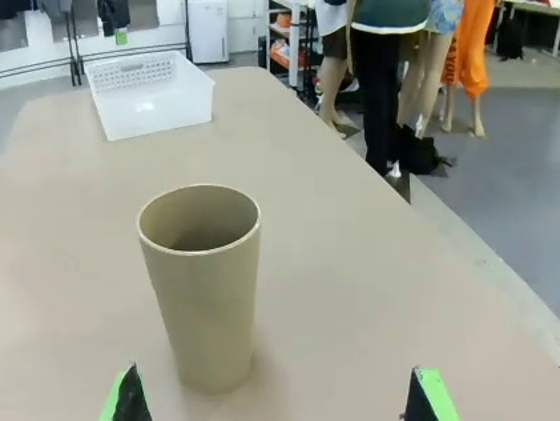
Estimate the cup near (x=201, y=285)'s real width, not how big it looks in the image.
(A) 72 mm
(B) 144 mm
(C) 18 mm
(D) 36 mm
(A) 72 mm
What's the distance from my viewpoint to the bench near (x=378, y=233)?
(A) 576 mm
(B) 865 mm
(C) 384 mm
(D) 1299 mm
(A) 576 mm
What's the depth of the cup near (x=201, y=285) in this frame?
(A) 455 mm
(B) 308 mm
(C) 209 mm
(B) 308 mm
